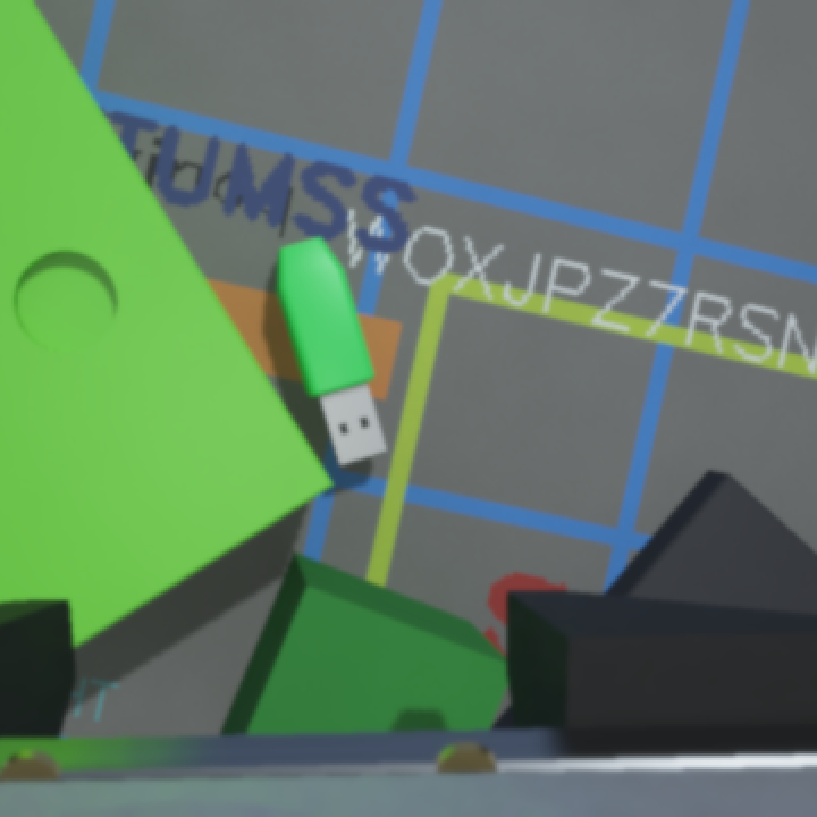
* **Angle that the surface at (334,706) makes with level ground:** 0 deg
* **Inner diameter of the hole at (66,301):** 0.6 inches
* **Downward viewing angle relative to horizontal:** 81 deg
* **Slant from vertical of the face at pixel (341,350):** 90 deg
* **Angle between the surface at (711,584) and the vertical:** 90 deg
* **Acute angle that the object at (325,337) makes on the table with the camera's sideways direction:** 74 deg
